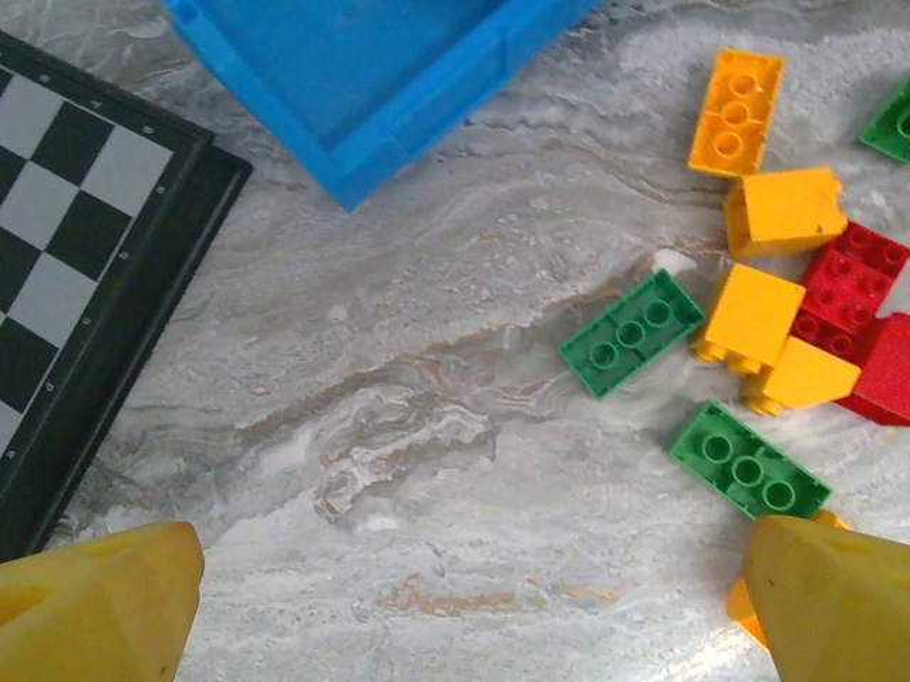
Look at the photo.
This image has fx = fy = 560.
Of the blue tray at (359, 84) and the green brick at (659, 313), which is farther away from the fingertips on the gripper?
blue tray
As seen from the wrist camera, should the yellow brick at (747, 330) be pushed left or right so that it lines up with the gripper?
left
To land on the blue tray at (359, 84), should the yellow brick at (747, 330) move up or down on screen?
up
